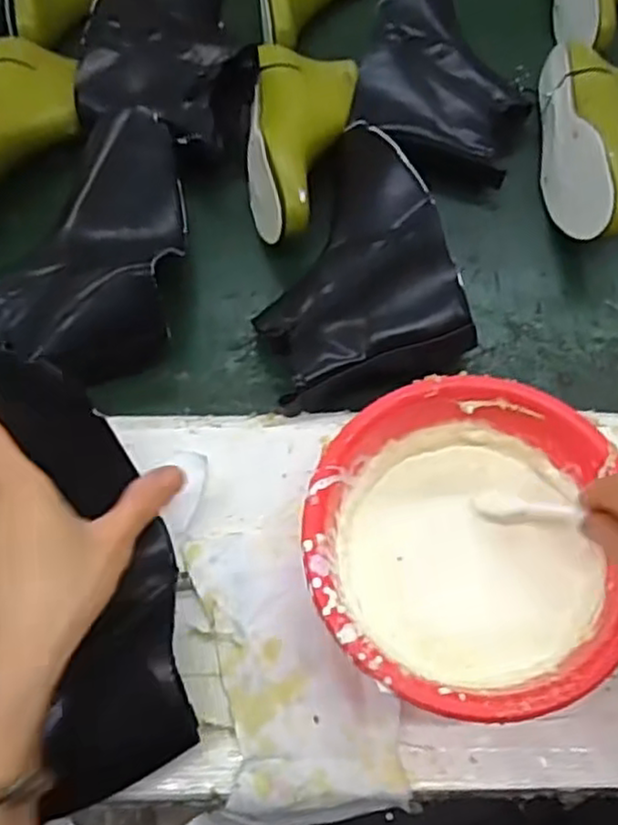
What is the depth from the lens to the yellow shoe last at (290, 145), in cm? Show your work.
Opposite edges: (294, 50), (270, 245)
Actual span parallel to the image plane ~ 17.8 cm
Apparent span = sqrt((294 - 270)**2 + (245 - 50)**2) = 196 px
Focal length ~ 700 px
Depth = focal length * actual span / apparent span = 700 * 17.8 / 196 = 63.6 cm
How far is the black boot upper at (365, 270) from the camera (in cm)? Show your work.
Opposite edges: (356, 123), (442, 372)
Actual span parallel to the image plane ~ 21.4 cm
Apparent span = sqrt((442 - 356)**2 + (372 - 123)**2) = 263 px
Depth = focal length * actual span / apparent span = 700 * 21.4 / 263 = 57.0 cm
